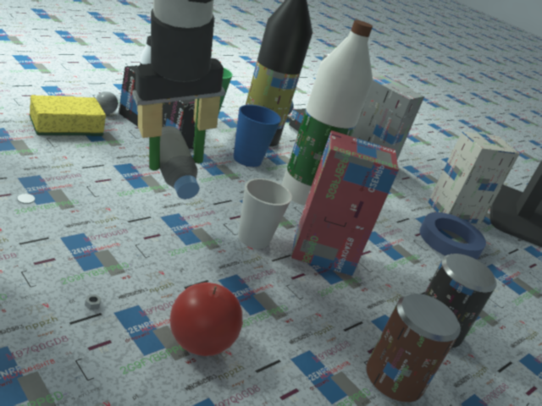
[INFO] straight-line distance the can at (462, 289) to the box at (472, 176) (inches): 14.7
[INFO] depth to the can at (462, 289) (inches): 28.4
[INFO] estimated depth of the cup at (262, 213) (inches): 31.9
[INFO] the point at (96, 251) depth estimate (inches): 29.6
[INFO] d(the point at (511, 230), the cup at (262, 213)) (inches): 22.1
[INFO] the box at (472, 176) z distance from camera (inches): 40.8
